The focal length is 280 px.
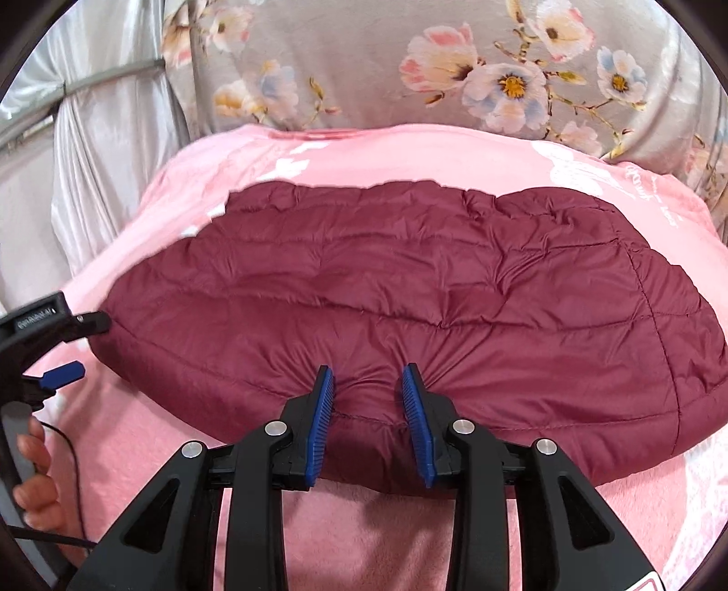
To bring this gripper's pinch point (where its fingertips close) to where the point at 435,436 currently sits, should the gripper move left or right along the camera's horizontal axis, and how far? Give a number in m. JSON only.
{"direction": "right", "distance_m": 0.019}

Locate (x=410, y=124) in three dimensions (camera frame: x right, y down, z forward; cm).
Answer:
(11.1, -44.6, 59.2)

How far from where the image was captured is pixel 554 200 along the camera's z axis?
0.200 m

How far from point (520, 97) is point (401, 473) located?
0.736 m

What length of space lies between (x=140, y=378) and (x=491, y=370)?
0.210m

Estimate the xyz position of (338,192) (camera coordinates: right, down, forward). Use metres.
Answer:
(-0.028, -0.112, 0.266)

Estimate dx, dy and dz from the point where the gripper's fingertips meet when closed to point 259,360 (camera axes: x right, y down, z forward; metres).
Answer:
(-0.055, -0.008, 0.005)

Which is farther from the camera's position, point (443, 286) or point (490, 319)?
point (443, 286)

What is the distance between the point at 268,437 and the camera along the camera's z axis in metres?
0.069

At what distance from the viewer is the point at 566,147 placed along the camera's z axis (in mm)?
491

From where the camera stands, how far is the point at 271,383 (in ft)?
0.413

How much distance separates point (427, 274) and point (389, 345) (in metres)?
0.054

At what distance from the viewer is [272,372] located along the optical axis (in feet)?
0.426

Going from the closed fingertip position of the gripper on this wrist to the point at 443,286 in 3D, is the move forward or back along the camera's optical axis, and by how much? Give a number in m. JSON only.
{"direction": "forward", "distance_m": 0.027}

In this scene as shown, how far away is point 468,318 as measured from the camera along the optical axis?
0.136 metres

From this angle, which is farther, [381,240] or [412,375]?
[381,240]

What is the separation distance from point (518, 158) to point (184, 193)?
0.722 meters

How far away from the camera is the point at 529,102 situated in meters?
0.449

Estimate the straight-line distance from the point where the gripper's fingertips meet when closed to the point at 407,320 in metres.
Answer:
0.038

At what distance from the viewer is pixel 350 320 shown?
14.5 cm

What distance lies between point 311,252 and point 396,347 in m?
0.102

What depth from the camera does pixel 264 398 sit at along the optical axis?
11.9 centimetres

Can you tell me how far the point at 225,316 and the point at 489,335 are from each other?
0.492 feet

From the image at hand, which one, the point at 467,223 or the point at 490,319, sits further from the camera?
the point at 467,223

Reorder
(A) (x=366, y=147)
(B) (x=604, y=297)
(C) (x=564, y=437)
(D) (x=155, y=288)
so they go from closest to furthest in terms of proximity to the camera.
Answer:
(C) (x=564, y=437) < (B) (x=604, y=297) < (D) (x=155, y=288) < (A) (x=366, y=147)

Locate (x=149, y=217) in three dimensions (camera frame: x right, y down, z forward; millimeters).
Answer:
(-493, -197, 478)

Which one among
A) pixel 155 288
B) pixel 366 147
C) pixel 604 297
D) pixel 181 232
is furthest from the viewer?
pixel 366 147
